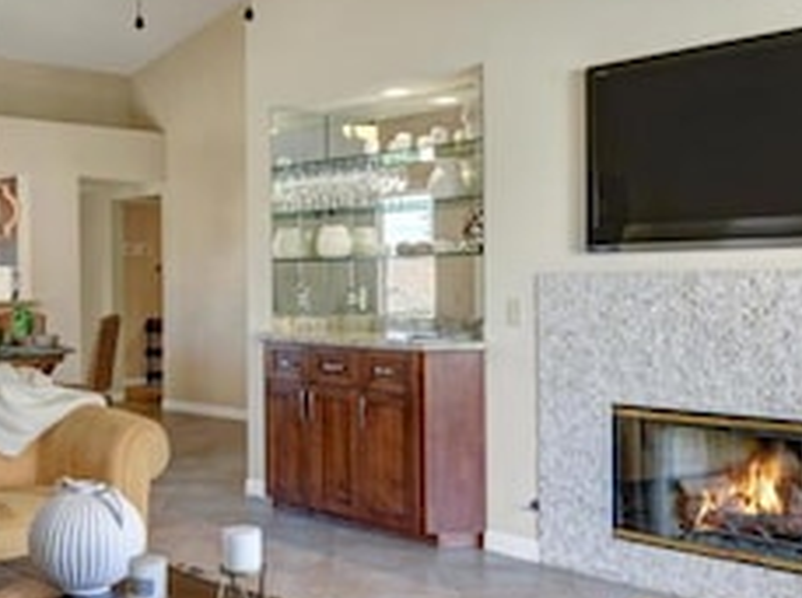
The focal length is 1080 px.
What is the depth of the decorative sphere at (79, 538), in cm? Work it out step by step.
Edges: (27, 538), (147, 538)
Physical span ≈ 29.4 cm
Apparent span = 147 - 27 = 120 px
Distance = focal length · physical span / apparent span = 1080 · 29.4 / 120 = 264.6 cm
